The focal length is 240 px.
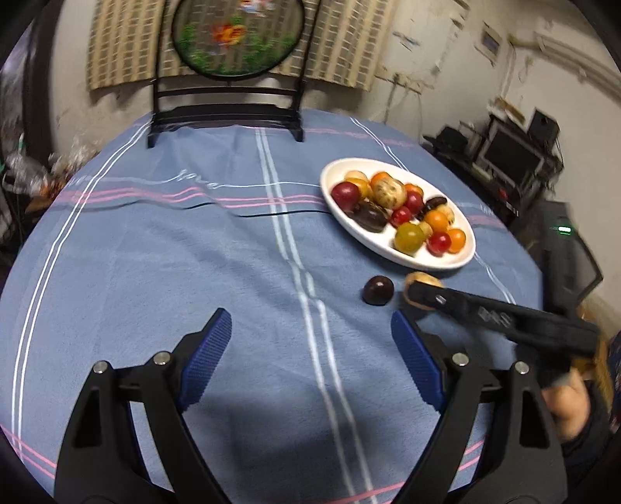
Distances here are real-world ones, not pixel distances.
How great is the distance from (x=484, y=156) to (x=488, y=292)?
1.525 m

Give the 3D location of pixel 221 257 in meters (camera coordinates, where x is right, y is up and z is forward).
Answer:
(-0.085, -0.011, 0.218)

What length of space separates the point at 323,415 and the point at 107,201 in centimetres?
35.3

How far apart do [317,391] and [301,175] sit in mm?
316

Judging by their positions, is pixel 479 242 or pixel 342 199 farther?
pixel 479 242

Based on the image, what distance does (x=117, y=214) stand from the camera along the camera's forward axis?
226 millimetres

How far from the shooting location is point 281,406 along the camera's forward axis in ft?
0.461

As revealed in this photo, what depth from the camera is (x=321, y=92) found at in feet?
3.402

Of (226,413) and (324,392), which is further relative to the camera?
(324,392)

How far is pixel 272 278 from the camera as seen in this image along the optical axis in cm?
21.5

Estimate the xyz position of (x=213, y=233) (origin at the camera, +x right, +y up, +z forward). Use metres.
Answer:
(-0.101, 0.014, 0.234)

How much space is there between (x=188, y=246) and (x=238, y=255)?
5.6cm

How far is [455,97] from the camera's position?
1.115 metres

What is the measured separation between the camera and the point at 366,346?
189 millimetres

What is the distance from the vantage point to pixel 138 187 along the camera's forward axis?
270 mm

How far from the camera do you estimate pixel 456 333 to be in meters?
0.214
